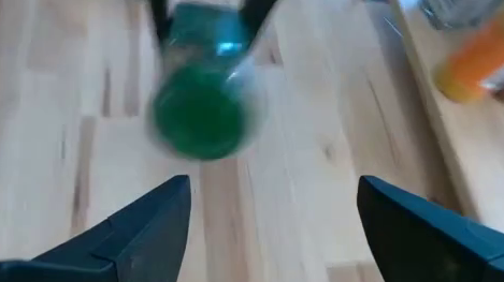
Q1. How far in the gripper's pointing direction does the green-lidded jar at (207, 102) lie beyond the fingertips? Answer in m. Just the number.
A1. 0.054

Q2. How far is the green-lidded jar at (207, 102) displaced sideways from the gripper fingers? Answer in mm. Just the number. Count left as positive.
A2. 26

